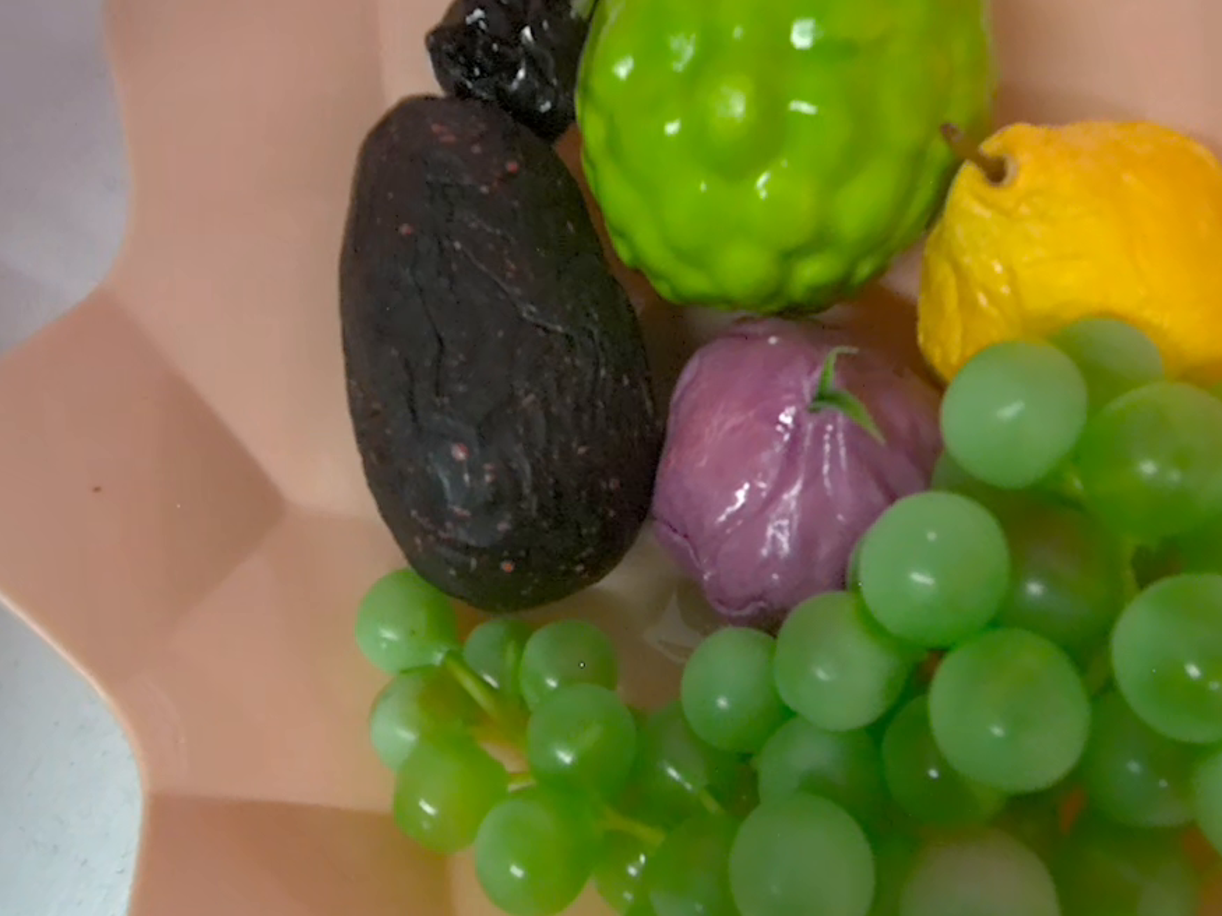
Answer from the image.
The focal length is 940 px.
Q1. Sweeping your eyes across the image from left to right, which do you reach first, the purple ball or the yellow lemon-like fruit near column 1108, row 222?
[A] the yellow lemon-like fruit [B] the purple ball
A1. B

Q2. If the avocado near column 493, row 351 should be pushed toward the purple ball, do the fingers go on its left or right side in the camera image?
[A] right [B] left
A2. B

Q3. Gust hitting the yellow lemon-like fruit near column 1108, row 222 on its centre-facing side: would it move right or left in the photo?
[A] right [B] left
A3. A

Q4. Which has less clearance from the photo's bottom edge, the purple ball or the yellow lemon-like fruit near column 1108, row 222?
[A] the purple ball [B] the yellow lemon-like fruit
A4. A

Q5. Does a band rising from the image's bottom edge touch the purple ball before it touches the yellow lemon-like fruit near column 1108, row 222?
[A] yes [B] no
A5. A

